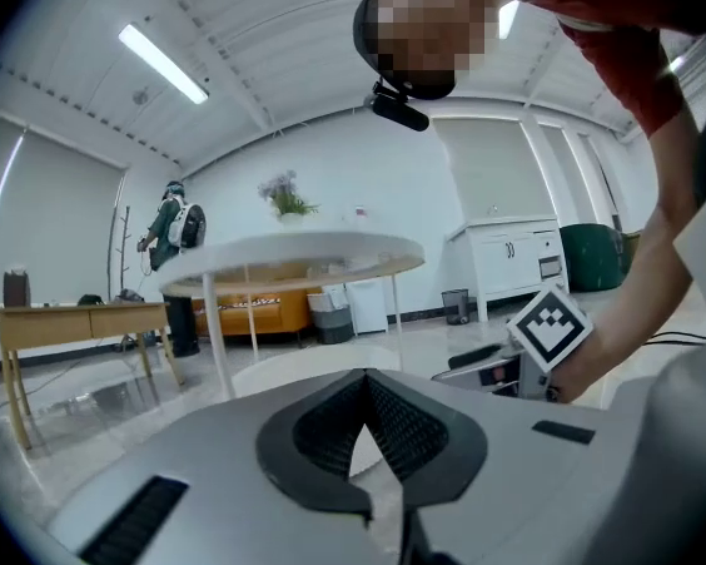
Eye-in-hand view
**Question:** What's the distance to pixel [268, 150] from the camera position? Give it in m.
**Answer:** Around 2.248 m

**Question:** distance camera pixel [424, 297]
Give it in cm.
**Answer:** Around 183.6 cm

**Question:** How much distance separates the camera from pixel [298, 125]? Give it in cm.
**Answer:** Around 217.8 cm

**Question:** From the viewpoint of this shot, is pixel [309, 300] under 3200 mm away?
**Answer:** Yes

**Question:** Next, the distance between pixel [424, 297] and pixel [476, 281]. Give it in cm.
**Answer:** Around 59.3 cm

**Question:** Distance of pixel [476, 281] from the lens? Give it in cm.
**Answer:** Around 131.5 cm

